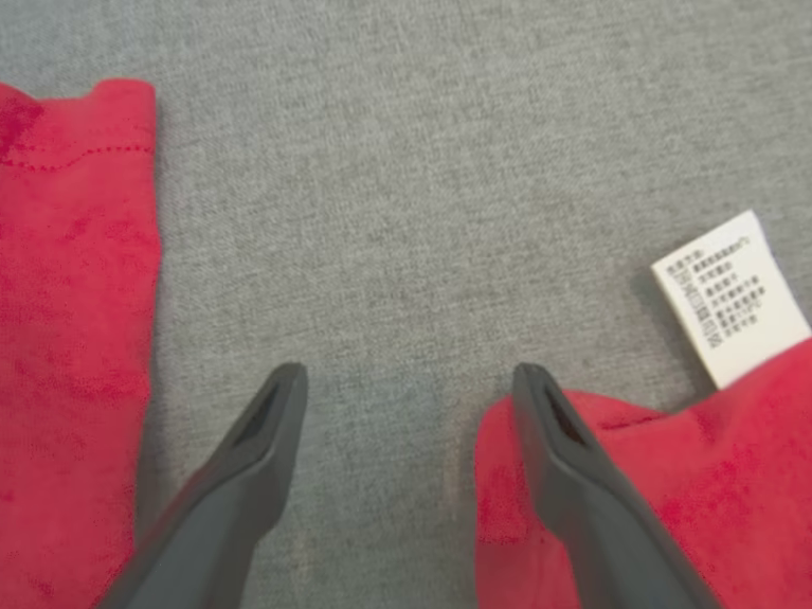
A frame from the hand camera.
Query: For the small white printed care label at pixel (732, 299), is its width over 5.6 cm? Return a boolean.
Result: false
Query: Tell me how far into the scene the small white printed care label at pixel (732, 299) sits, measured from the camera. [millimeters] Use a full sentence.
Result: Relative to the camera, the small white printed care label at pixel (732, 299) sits at a depth of 113 mm.
